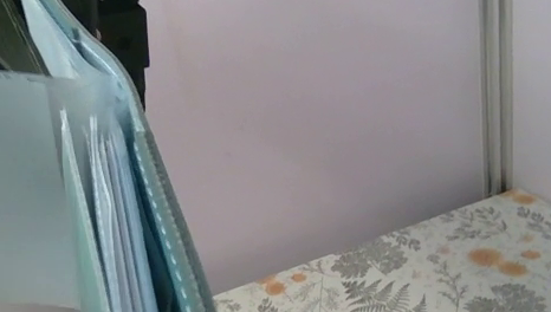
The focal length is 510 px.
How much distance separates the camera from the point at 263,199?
0.758 metres

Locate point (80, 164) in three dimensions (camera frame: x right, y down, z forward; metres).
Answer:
(-0.038, 0.002, 0.096)

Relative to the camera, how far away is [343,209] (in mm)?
807

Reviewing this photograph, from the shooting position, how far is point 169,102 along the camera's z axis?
66.8cm

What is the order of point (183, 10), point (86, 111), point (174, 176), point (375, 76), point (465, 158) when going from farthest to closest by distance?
point (465, 158), point (375, 76), point (174, 176), point (183, 10), point (86, 111)

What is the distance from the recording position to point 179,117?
2.229 ft

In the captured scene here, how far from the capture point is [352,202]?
80.8cm

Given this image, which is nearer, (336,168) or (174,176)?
(174,176)

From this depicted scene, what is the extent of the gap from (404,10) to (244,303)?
18.12 inches

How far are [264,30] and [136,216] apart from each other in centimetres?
60.8

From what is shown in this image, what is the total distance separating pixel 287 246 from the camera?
0.798 meters

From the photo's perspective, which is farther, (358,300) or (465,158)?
(465,158)

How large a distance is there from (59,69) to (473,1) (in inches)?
28.97

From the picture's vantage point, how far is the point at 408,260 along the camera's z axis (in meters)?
0.728

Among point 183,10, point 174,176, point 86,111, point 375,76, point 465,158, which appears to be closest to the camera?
point 86,111

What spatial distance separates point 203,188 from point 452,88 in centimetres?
39.7

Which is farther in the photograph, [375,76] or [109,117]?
[375,76]

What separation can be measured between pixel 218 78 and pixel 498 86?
42.0 centimetres

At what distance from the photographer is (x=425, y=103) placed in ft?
2.594

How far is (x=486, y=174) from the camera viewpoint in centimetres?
87.0

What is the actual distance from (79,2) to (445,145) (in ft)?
2.412

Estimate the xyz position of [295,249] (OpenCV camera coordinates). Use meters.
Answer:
(0.030, 0.150, 0.804)

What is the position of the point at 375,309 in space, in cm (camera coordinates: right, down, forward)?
(12.7, 19.7, 65.1)
